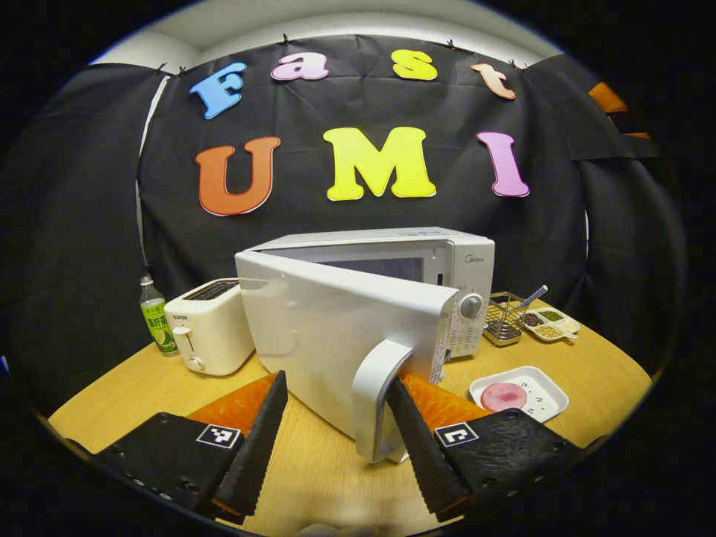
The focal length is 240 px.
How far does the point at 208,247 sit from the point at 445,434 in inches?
30.51

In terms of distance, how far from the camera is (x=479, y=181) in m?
0.66

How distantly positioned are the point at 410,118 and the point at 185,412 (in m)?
1.02

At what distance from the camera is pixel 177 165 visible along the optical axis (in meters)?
0.56

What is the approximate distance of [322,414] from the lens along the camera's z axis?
0.24 metres

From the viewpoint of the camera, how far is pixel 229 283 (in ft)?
1.45

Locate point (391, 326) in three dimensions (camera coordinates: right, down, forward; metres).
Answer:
(0.020, 0.039, 0.136)

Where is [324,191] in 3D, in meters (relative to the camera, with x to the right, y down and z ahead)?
(-0.098, -0.261, 0.670)

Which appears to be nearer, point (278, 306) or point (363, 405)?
point (363, 405)

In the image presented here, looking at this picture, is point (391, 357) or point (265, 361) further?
point (265, 361)

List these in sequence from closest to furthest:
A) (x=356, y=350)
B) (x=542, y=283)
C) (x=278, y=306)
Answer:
(x=356, y=350) → (x=278, y=306) → (x=542, y=283)

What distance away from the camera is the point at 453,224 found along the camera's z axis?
2.249ft

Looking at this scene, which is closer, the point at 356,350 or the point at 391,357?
the point at 391,357

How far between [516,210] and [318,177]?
0.67m

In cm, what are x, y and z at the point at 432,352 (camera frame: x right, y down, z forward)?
(4.2, 5.3, 12.1)

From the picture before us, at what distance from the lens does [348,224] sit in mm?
692

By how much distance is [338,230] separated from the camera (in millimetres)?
693

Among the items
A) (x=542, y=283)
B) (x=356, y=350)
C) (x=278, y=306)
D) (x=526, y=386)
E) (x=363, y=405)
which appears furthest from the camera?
(x=542, y=283)

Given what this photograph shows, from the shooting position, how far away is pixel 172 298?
2.110ft

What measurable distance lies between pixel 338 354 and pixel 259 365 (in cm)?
29.4

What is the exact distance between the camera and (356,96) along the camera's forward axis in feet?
2.01

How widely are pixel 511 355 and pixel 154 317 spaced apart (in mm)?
717
